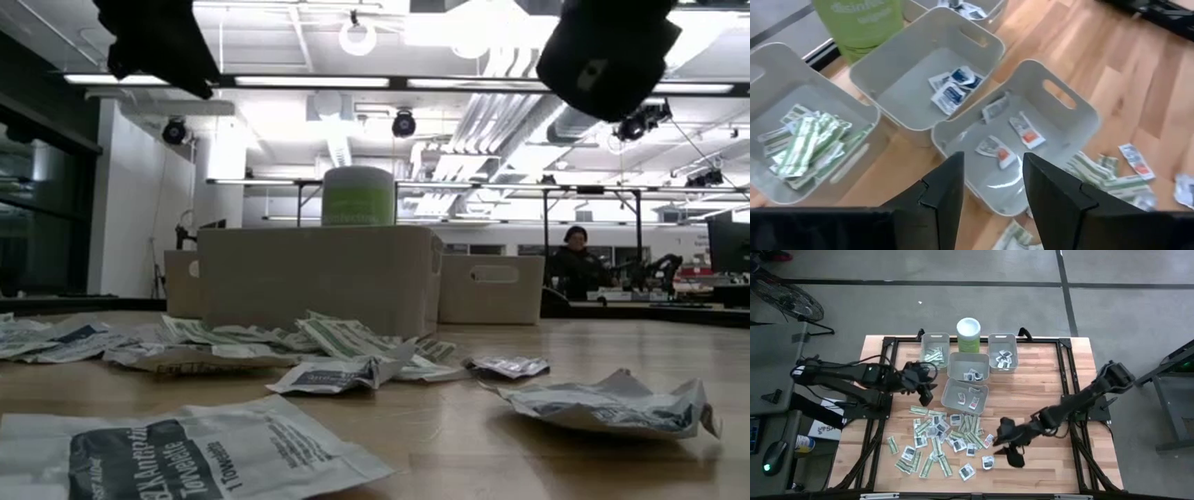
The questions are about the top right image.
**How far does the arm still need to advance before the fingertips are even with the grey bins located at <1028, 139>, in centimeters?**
It's 22.8 centimeters.

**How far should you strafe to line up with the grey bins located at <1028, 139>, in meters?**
From here, 0.075 meters to the right.

